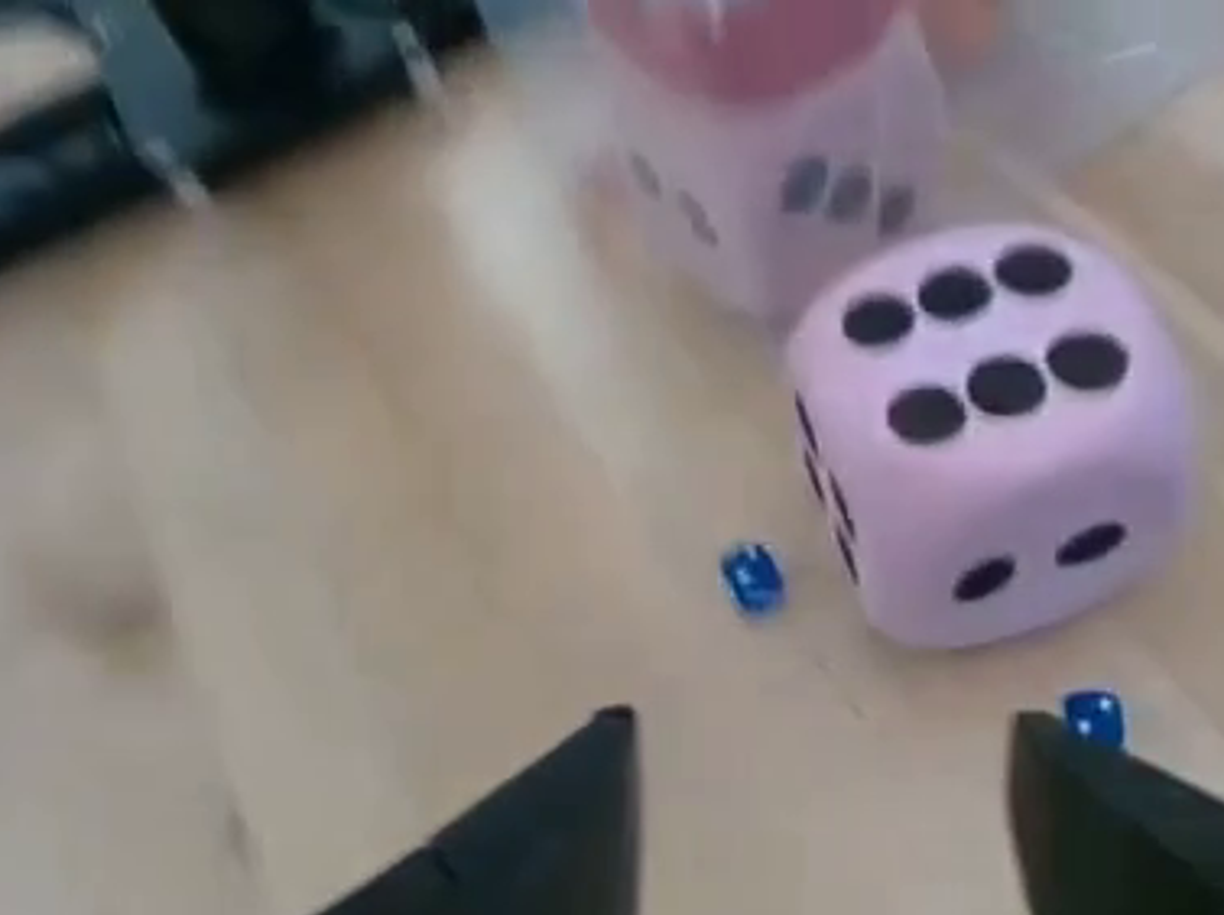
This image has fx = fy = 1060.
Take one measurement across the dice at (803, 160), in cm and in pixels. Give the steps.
Actual span ≈ 9.8 cm
Edges: (621, 160), (939, 160)
Span in pixels = 939 − 621 = 318 px
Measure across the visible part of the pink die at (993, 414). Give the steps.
Actual span ≈ 10.2 cm
Edges: (923, 238), (1072, 611)
Span in pixels = √((1072 − 923)² + (611 − 238)²) = 402 px
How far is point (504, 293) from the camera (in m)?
0.38
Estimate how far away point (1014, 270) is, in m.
0.25
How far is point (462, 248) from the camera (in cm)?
39.6
